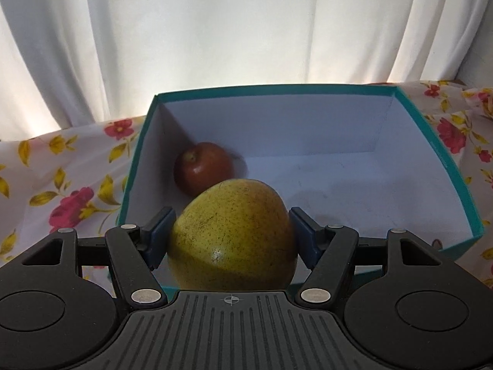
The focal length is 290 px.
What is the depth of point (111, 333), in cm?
4.8
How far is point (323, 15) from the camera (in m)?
0.379
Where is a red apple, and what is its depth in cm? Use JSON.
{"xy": [203, 166], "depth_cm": 30.8}
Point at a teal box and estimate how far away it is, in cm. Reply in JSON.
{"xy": [457, 182], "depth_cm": 19.8}
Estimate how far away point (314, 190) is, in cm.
33.4
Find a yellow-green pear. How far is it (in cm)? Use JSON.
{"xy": [232, 235], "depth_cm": 10.3}
